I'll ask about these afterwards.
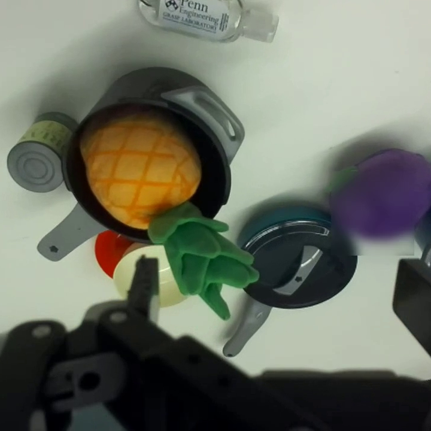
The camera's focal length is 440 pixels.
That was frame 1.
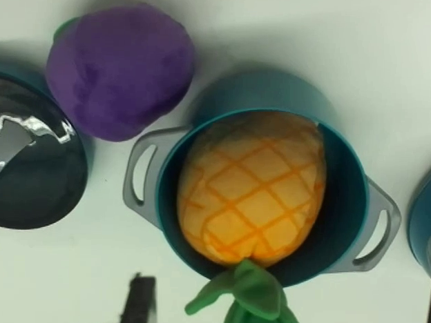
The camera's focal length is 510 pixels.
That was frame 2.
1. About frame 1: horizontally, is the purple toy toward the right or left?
right
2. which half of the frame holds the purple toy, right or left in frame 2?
left
